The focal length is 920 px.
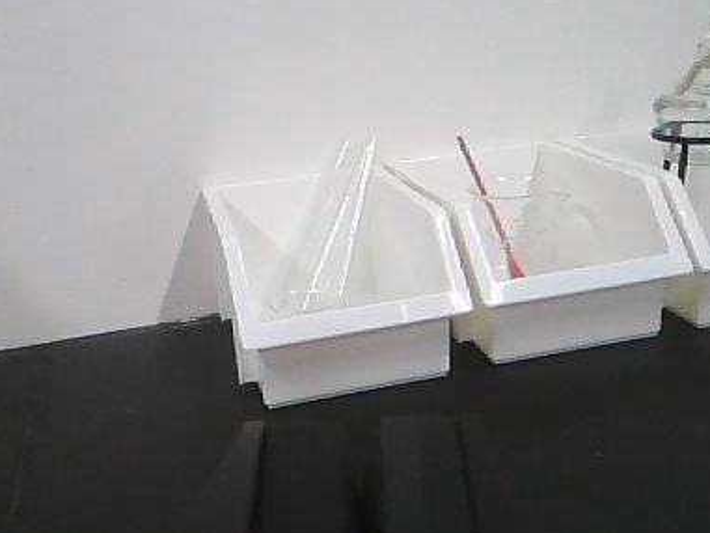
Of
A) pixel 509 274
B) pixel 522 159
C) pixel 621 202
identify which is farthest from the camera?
pixel 522 159

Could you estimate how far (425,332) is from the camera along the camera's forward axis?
2.016 feet

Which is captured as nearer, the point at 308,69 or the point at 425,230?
the point at 425,230

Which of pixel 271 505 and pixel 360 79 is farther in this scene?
pixel 360 79

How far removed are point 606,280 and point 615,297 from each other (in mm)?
27

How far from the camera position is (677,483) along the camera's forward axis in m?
0.489

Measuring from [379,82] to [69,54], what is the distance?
0.825ft

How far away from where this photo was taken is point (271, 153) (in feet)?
2.538

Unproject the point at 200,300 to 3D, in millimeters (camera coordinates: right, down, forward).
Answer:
(-133, 30, 792)

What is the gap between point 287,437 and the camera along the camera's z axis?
11.0 cm

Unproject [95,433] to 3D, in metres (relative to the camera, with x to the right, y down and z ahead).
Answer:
(-0.169, 0.109, 0.602)

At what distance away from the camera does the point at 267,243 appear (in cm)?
77.9

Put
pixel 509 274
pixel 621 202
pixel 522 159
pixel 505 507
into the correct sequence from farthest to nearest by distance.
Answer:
pixel 522 159 > pixel 509 274 > pixel 621 202 > pixel 505 507

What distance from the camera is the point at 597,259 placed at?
2.333ft

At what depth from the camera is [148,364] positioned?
2.295 feet

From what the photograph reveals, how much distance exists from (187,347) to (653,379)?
0.350 m

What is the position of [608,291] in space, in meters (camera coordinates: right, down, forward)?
(0.173, 0.017, 0.627)

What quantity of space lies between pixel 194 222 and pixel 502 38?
31.0 centimetres

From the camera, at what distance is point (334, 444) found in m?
0.108

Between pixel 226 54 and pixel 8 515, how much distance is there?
39.5 cm

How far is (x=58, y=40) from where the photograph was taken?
0.709m

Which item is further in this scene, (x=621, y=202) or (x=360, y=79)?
(x=360, y=79)

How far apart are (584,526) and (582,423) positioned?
10.5cm
